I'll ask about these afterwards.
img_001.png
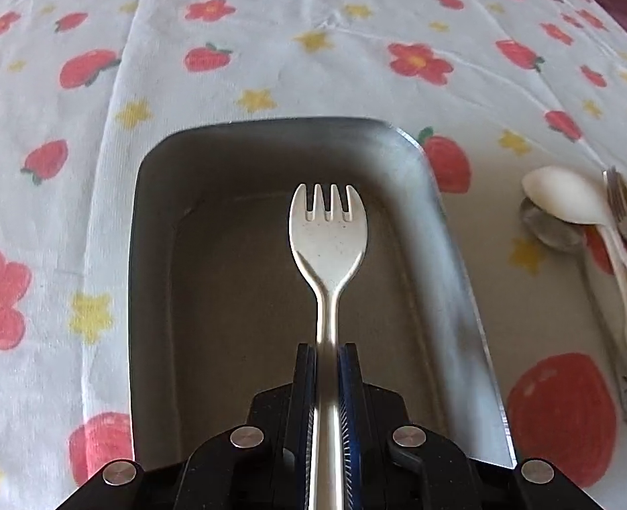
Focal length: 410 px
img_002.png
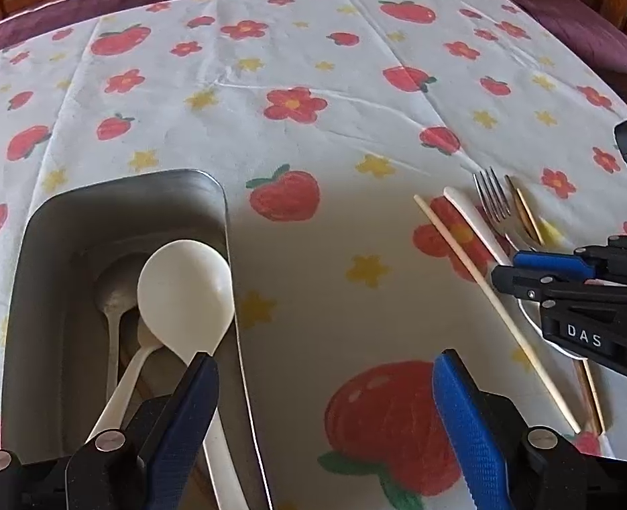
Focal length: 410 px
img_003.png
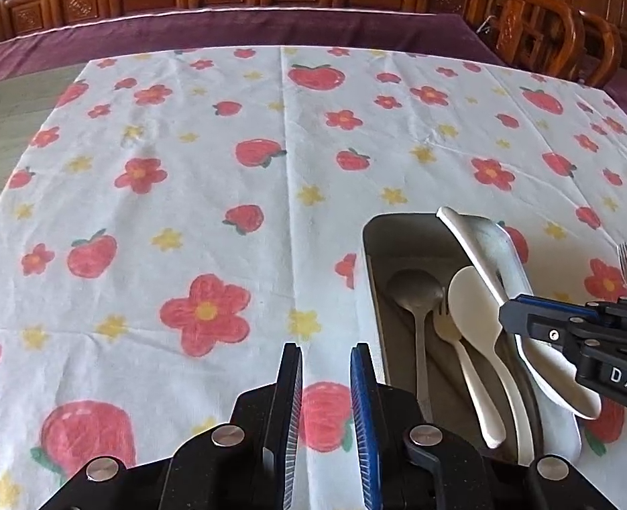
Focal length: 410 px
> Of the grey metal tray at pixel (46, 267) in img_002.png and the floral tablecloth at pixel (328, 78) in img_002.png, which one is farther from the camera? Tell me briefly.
The floral tablecloth, I'd say.
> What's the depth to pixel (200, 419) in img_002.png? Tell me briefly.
Around 101 millimetres.
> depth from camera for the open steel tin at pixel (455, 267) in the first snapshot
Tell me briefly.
Depth: 150 millimetres.
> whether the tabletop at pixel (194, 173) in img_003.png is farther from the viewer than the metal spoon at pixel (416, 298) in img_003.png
Yes.
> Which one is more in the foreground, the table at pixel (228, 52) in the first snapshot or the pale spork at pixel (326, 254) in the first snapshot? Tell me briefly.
The pale spork.
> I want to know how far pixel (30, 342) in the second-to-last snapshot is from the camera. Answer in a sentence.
It's roughly 178 millimetres from the lens.
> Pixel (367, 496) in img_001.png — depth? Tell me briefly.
Roughly 66 millimetres from the viewpoint.
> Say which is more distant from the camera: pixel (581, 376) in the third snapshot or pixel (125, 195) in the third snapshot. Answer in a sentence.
Pixel (125, 195) in the third snapshot is further away.
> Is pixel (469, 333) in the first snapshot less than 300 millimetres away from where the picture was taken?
Yes.
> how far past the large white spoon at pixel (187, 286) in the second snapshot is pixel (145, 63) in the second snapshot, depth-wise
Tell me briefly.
176 millimetres, approximately.
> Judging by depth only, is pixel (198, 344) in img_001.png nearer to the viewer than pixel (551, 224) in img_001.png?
Yes.
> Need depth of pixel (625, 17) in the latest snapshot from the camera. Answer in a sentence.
The camera is 1051 millimetres from pixel (625, 17) in the latest snapshot.
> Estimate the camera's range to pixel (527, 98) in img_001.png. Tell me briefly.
292 millimetres or so.
